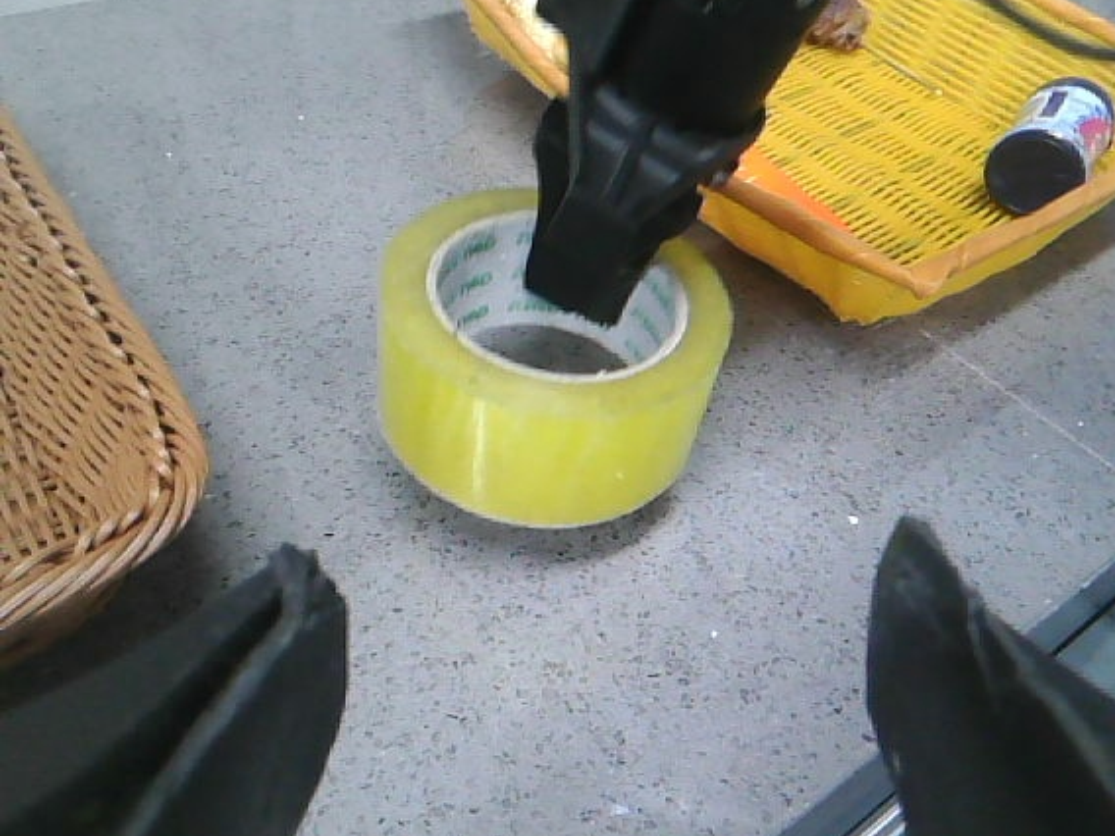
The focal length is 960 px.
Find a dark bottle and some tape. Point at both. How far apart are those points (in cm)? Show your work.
Dark bottle: at (1053, 146), depth ~ 46.2 cm
Tape: at (550, 391), depth ~ 27.1 cm
Offset across the image ~ 25.5 cm
Depth offset = 46.2 - 27.1 = 19.1 cm
Total distance = sqrt(offset across the image**2 + depth offset**2) = sqrt(25.5**2 + 19.1**2) = 31.9 cm
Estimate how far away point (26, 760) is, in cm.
6.7
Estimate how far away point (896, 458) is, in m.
0.376
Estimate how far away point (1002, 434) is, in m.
0.390
